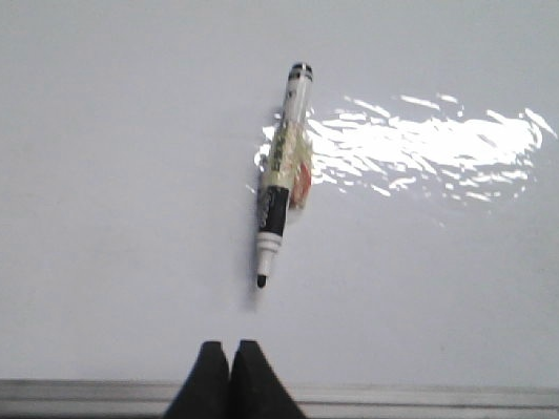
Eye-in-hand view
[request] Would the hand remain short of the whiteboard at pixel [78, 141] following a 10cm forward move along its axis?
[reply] yep
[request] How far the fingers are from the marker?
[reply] 19.5cm
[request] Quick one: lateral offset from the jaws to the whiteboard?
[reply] 9.2cm left
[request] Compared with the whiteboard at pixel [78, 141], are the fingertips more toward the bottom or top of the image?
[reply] bottom
